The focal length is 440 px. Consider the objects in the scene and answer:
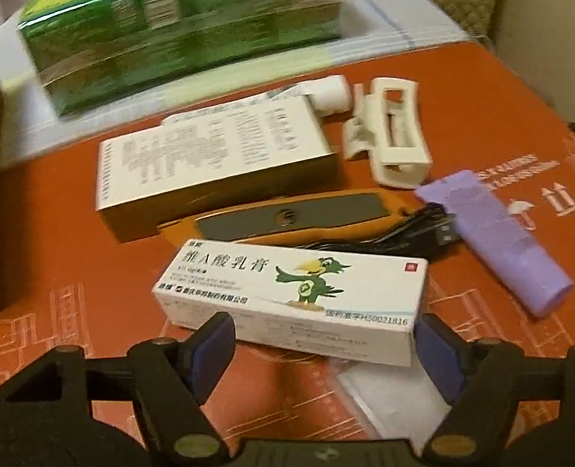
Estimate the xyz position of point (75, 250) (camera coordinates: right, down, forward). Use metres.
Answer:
(-0.139, 0.012, 0.263)

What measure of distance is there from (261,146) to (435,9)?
0.29 m

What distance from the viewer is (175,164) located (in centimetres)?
24.9

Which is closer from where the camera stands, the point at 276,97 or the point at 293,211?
the point at 293,211

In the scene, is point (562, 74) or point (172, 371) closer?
point (172, 371)

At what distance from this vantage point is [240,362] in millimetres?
218

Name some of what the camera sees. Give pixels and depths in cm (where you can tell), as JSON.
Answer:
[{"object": "black USB cable", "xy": [391, 239]}, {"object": "white ointment box", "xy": [294, 300], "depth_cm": 18.2}, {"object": "larger white carton", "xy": [216, 161], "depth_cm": 24.9}, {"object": "orange utility knife", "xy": [290, 217], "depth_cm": 24.5}, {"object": "orange tabletop", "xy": [64, 276], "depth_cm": 25.2}]

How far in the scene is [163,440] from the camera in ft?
0.21

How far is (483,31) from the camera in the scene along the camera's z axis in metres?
0.81

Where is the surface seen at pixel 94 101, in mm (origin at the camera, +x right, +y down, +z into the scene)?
(-165, -108, 332)

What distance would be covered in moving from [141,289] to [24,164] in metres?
0.17

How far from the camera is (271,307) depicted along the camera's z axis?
18.3 centimetres

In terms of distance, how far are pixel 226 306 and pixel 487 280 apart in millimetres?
148

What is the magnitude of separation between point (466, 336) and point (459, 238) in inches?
2.49

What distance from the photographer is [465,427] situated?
2.55 inches

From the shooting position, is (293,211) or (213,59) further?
(213,59)

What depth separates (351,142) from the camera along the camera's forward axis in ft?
0.96

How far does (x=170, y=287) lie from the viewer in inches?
8.23
